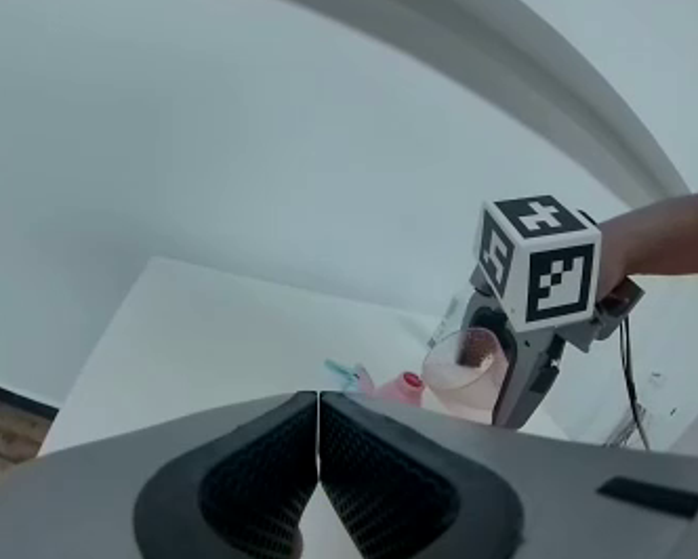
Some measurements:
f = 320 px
Operator: Depth-wise, which is further back, pixel (156,192) or pixel (423,160)?
Robot: pixel (423,160)
Operator: What's the distance to pixel (415,196) from the camera position?
Robot: about 0.721 metres
Operator: Tell me by how much pixel (186,200) is farther from the camera than pixel (160,116).
Robot: about 0.088 metres
Operator: Give the depth of pixel (59,72) relative to the camera.
Robot: about 0.398 metres
Operator: Distance of pixel (116,276) from camera < 0.3 metres?
Robot: nope
